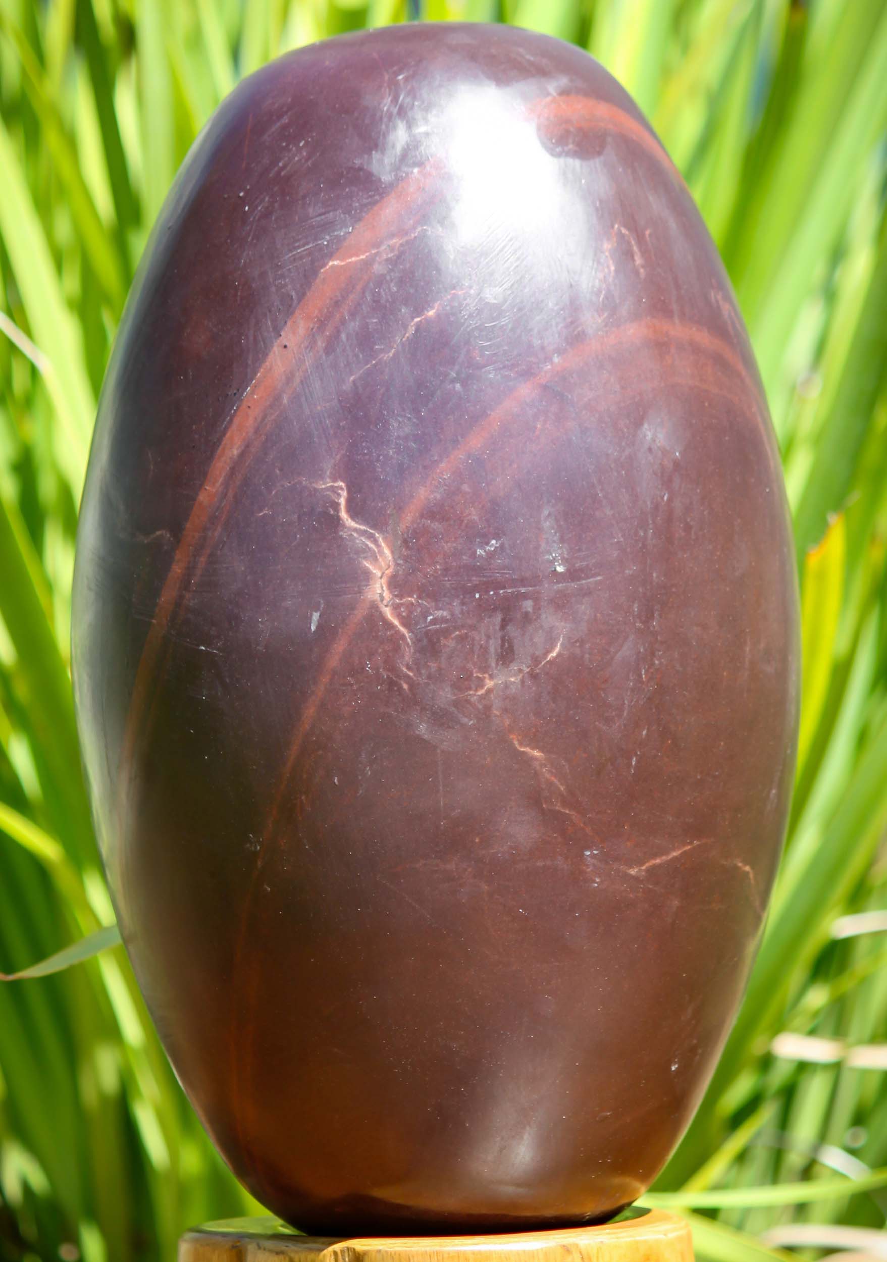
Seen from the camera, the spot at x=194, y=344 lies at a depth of 408 millimetres.
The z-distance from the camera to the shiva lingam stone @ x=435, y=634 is 383 millimetres.
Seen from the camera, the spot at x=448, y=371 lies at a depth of 388 millimetres.
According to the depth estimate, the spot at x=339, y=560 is 386 millimetres from the camera.
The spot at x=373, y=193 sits 399 millimetres from the camera.
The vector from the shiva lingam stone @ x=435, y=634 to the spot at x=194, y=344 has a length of 85 millimetres.
